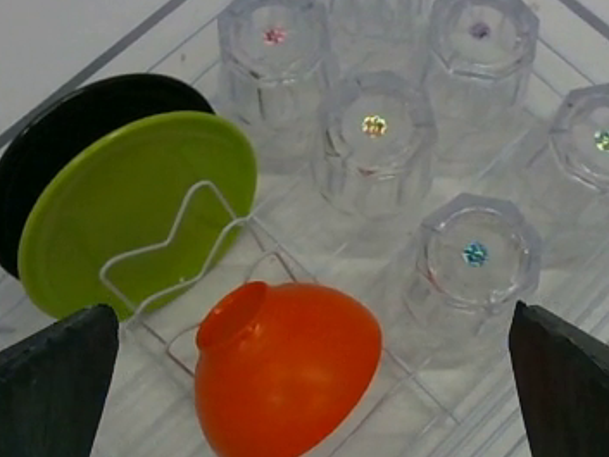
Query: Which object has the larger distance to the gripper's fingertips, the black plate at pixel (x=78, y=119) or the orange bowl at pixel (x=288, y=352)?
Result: The black plate.
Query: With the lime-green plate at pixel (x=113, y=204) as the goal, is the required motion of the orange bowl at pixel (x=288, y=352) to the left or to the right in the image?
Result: Left.
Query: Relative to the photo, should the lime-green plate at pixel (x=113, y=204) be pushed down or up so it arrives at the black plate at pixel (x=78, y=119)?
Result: Up.
